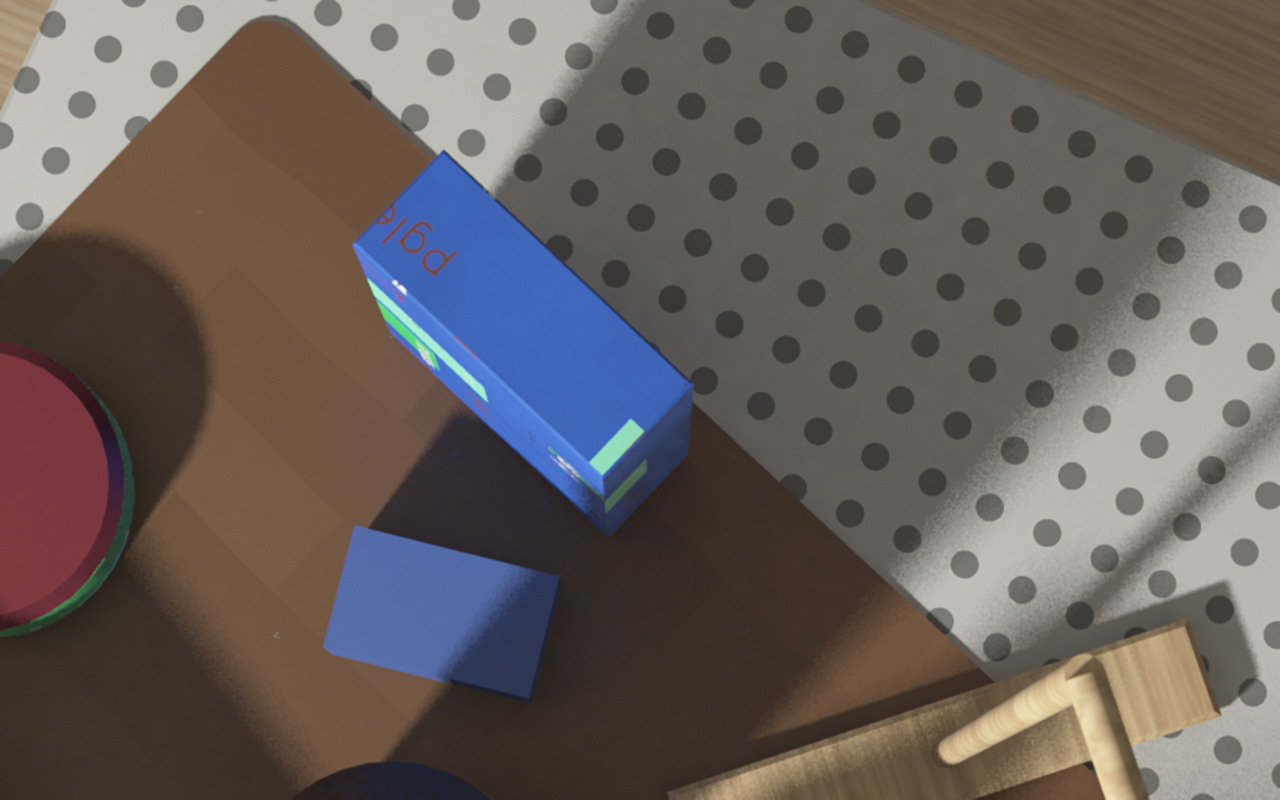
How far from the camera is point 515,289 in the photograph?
3.791 ft

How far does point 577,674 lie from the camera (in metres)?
1.322

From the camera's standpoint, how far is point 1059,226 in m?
1.339

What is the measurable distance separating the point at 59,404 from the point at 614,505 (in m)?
0.169

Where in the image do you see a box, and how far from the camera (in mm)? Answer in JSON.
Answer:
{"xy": [527, 343], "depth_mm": 1154}

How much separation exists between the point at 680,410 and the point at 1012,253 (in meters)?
0.190

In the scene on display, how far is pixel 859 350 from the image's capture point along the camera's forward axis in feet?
4.380

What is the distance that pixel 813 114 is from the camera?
4.407 feet

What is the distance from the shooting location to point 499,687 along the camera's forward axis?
1.287 m

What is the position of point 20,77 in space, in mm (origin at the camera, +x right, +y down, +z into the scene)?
(-185, -96, 1345)

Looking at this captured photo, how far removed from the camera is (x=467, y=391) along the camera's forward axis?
1.279 meters

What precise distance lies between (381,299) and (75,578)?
129 mm

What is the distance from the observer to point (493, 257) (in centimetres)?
115.6

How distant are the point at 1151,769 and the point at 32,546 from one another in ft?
1.088

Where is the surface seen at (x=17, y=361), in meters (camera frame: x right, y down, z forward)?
(-0.179, -0.011, 1.298)
